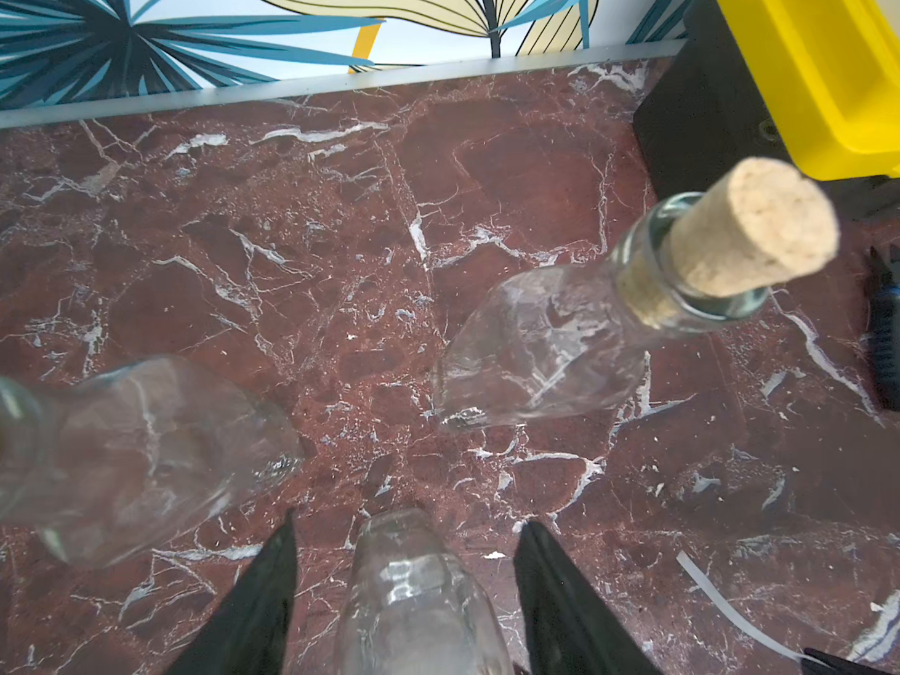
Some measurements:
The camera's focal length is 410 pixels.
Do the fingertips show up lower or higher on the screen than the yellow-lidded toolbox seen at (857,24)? The fingertips are lower in the picture.
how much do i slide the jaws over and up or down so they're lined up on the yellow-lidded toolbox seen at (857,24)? To aim the arm at the yellow-lidded toolbox, jog it 26.3 cm right and 11.6 cm up.
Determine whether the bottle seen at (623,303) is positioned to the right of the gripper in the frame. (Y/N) Y
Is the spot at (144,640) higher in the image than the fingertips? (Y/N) N.
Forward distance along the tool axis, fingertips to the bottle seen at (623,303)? In the gripper's forward direction, the gap from the tips to the bottle seen at (623,303) measures 3.3 cm.
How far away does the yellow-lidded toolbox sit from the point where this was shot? The yellow-lidded toolbox appears at a camera distance of 24.0 cm.
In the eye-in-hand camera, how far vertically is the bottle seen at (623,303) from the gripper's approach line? In the gripper's frame, the bottle seen at (623,303)'s up/down displacement from the approach line is 4.0 cm up.
